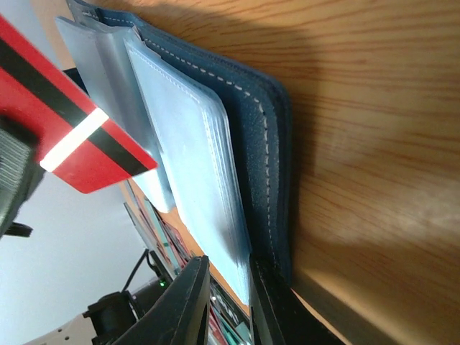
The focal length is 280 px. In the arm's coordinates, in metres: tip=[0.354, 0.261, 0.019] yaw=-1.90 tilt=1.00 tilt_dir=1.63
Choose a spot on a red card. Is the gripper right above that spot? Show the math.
Red card: at (83, 147)
Where the gripper would land: (234, 267)
Error right in the image: about -0.072 m
Error up in the image: about 0.017 m
Image right, in the arm's axes = (cos(yaw), sin(yaw)) = (cos(-1.90), sin(-1.90)) = (-0.323, -0.946)
Image up, in the arm's axes = (-sin(yaw), cos(yaw)) = (0.946, -0.323)
Move = error right * image right + error up * image up = -0.072 * (-0.323, -0.946) + 0.017 * (0.946, -0.323) = (0.039, 0.063) m
New position = tip + move = (0.354, 0.261) + (0.039, 0.063) = (0.393, 0.324) m
Length of the move = sqrt(0.039^2 + 0.063^2) = 0.074 m
Lined up (within 0.02 m)? 0.074 >= 0.02, so no
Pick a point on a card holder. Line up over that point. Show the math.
Card holder: at (96, 48)
Where the gripper would land: (234, 267)
Error right in the image: about -0.079 m
Error up in the image: about 0.051 m
Image right, in the arm's axes = (cos(yaw), sin(yaw)) = (cos(-1.90), sin(-1.90)) = (-0.323, -0.946)
Image up, in the arm's axes = (-sin(yaw), cos(yaw)) = (0.946, -0.323)
Move = error right * image right + error up * image up = -0.079 * (-0.323, -0.946) + 0.051 * (0.946, -0.323) = (0.074, 0.058) m
New position = tip + move = (0.354, 0.261) + (0.074, 0.058) = (0.428, 0.319) m
Length of the move = sqrt(0.074^2 + 0.058^2) = 0.094 m
Lined up before moving (within 0.02 m)? 0.094 >= 0.02, so no
